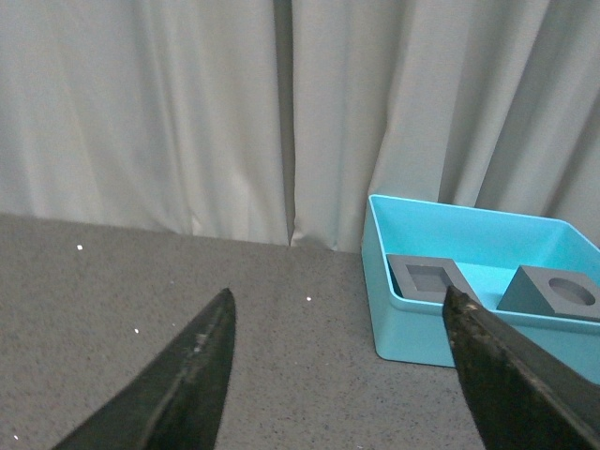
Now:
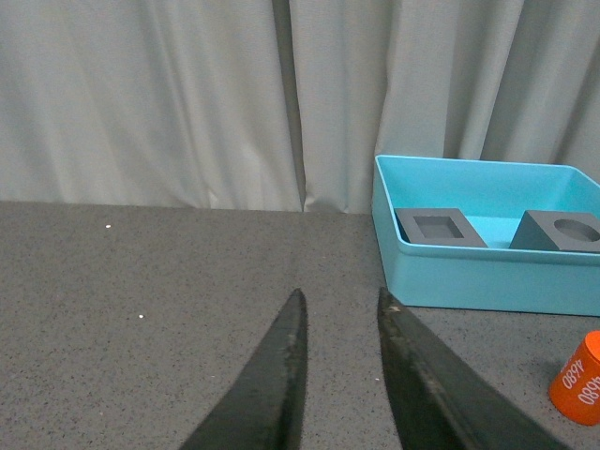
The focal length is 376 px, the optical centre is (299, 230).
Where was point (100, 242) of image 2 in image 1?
[69, 265]
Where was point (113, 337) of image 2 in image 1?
[70, 379]
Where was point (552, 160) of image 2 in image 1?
[545, 212]
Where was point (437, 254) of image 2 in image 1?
[430, 311]
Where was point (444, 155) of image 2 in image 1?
[439, 198]
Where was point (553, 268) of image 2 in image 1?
[549, 334]
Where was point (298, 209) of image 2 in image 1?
[285, 243]
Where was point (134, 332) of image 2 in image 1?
[94, 375]
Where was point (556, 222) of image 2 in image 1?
[550, 281]
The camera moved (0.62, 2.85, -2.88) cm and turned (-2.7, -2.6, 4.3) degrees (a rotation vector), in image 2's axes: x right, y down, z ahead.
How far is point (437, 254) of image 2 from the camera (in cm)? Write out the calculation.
Same point in image 1: (430, 311)
Lens distortion: small
Without the rotation = (430, 311) rotated by (2.7, 2.6, -4.3) degrees = (453, 283)
Shift in y = 283 - 254 = 29 px
Pixels from centre = 283 - 230 = 53 px
Depth = (focal length * move down - pixels from centre * move ahead) / shift = (376 * 2.85 - 53 * (-2.88)) / 29 = (1071.6 - (-152.64)) / 29 = 1224.24 / 29 = 42.2 cm
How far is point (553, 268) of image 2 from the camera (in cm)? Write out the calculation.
Same point in image 1: (549, 334)
Lens distortion: small
Without the rotation = (549, 334) rotated by (2.7, 2.6, -4.3) degrees = (578, 298)
Shift in y = 298 - 268 = 30 px
Pixels from centre = 298 - 230 = 68 px
Depth = (focal length * move down - pixels from centre * move ahead) / shift = (376 * 2.85 - 68 * (-2.88)) / 30 = (1071.6 - (-195.84)) / 30 = 1267.44 / 30 = 42.2 cm
